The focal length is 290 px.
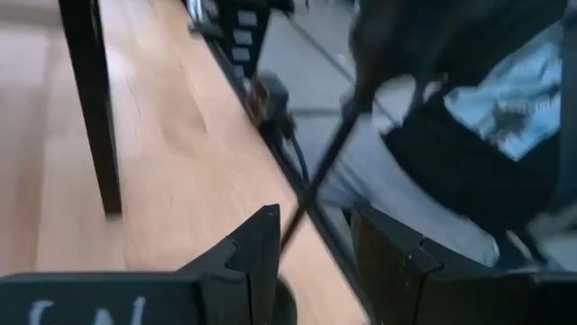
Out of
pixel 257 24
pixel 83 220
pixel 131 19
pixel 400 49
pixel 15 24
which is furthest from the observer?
pixel 257 24

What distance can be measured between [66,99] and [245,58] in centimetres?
52.4

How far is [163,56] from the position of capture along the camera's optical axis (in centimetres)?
39.5

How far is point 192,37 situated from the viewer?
46.5 centimetres

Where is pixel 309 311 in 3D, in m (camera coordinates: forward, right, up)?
(0.208, 0.013, -0.105)

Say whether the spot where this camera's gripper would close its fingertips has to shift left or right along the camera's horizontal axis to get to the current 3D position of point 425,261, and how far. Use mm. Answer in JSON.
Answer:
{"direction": "right", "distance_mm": 19}

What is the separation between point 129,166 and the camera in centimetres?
24.9

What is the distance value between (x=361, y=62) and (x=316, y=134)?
5.996ft

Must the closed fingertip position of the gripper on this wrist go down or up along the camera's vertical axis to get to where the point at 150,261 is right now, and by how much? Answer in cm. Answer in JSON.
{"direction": "down", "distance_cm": 4.7}

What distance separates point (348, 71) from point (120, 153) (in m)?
2.861

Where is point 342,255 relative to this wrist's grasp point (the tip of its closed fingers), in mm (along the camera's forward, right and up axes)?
(143, 34, -59)

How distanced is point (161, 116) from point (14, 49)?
6.88 inches

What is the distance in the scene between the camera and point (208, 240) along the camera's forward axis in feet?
0.734

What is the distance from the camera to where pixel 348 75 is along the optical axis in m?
2.798

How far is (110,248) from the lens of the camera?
196mm

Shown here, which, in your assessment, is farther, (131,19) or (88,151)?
(131,19)

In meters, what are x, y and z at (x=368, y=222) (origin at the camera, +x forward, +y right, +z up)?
(0.088, 0.023, -0.017)

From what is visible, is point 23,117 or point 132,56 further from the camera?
point 132,56

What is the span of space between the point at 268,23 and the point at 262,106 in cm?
48.1

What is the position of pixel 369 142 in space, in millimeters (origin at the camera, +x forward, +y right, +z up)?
(773, 207, 61)

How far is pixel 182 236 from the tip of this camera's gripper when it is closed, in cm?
14.7

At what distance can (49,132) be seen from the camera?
0.248 m

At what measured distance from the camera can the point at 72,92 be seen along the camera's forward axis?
0.292m

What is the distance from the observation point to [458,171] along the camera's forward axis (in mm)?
597

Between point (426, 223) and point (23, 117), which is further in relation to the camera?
point (426, 223)

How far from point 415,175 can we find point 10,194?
0.668m

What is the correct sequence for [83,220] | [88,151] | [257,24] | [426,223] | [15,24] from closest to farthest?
[83,220]
[88,151]
[15,24]
[426,223]
[257,24]
